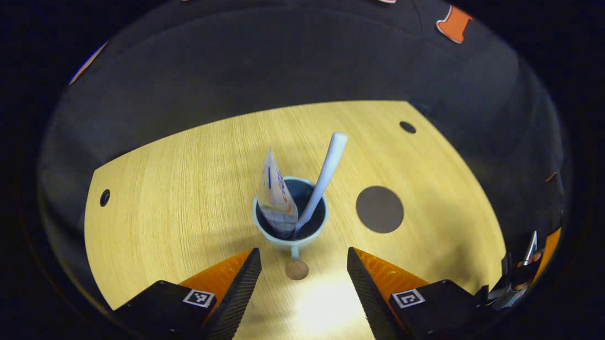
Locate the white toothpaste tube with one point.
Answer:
[275, 195]

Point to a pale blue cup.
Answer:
(291, 241)

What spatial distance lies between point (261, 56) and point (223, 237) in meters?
0.378

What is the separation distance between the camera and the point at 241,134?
0.404 metres

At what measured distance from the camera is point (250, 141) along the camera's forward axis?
0.393m

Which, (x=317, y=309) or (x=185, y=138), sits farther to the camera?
(x=185, y=138)

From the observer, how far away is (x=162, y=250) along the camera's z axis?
0.225 metres

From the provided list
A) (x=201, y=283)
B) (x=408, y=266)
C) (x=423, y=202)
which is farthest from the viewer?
(x=423, y=202)

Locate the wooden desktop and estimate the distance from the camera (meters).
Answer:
(172, 201), 0.289 meters

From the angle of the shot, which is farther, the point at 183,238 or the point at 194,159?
the point at 194,159

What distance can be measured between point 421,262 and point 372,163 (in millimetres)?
275

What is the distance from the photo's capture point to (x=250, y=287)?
0.326 feet

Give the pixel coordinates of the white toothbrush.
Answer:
(324, 173)

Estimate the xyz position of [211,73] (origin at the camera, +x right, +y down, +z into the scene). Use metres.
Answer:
(-0.172, -0.213, 0.260)

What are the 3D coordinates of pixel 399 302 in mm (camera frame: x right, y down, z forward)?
(47, 71, 52)

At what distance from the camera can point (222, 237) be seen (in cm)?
26.2

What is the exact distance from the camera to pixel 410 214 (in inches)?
12.40

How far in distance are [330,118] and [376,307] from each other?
18.45 inches

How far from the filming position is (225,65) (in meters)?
0.253

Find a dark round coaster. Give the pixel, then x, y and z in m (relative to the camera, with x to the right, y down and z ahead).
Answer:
[379, 209], at (0.151, 0.085, 0.318)

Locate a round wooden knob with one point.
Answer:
(297, 270)

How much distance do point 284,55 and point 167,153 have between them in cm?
37.6

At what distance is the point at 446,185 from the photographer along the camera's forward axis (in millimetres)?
370
